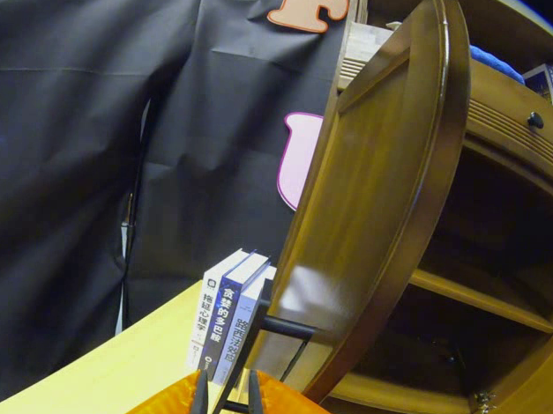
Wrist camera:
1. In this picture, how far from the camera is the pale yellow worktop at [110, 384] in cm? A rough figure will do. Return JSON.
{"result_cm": 37}
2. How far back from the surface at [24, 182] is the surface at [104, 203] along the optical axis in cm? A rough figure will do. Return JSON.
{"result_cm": 21}
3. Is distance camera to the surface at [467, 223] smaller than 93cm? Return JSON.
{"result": true}
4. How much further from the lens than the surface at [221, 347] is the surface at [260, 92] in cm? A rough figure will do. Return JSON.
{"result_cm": 25}
